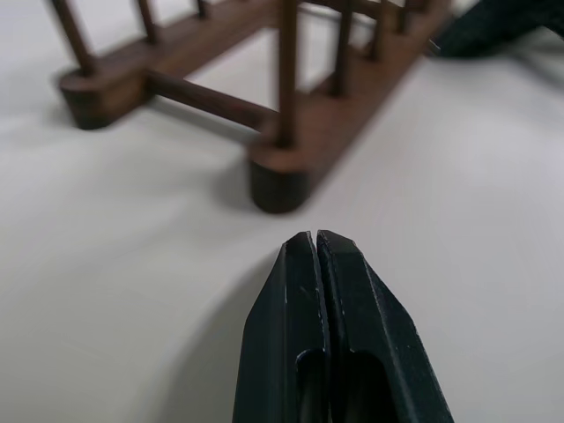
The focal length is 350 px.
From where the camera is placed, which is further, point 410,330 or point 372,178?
point 372,178

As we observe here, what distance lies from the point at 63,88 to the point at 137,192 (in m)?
0.062

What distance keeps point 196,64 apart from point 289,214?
0.109m

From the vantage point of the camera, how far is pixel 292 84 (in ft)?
0.326

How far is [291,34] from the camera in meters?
0.089

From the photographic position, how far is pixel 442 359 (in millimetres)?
86

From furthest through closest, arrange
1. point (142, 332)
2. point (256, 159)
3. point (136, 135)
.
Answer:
1. point (136, 135)
2. point (256, 159)
3. point (142, 332)

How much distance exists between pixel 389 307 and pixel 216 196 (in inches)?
2.98

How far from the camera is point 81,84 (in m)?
0.146

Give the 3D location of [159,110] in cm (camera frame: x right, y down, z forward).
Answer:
(-5.7, -4.8, 16.4)

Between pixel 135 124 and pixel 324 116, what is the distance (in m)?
0.086

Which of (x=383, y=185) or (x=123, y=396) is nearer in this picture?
(x=123, y=396)

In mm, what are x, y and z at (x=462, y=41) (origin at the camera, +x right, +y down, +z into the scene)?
(102, -96, 196)

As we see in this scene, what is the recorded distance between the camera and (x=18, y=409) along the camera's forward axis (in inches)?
3.12

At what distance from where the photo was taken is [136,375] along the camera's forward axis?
0.274 feet

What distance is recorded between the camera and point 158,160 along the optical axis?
5.46 inches

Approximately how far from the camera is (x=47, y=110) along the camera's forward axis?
0.164 meters

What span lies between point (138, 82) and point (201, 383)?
0.132m

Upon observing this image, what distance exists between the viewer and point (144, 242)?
0.110m

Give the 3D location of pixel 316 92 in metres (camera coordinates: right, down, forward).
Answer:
(0.014, -0.047, 0.138)

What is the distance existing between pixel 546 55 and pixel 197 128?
204 millimetres

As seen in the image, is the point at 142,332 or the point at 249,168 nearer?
the point at 142,332

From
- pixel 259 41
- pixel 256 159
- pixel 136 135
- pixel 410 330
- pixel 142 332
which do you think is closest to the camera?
pixel 410 330
